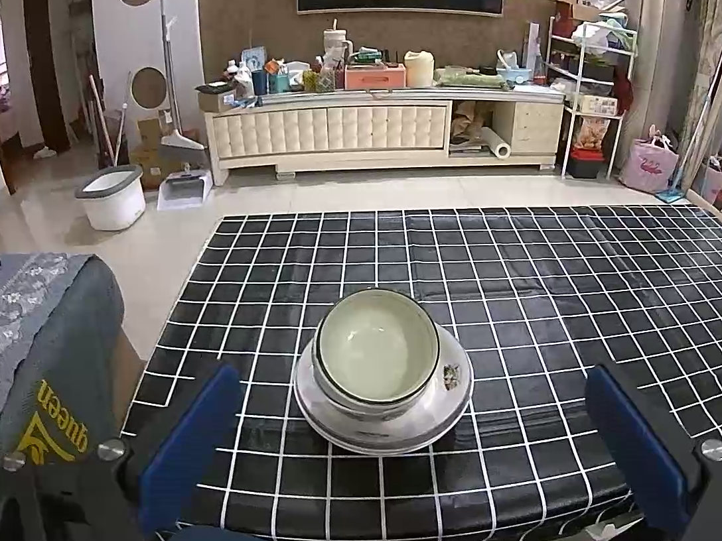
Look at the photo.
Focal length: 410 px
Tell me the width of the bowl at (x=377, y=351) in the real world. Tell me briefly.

Around 10.3 centimetres across.

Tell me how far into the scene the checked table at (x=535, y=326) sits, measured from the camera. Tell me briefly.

It's 52.3 centimetres away.

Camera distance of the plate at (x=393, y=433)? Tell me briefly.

Close to 33.1 centimetres.

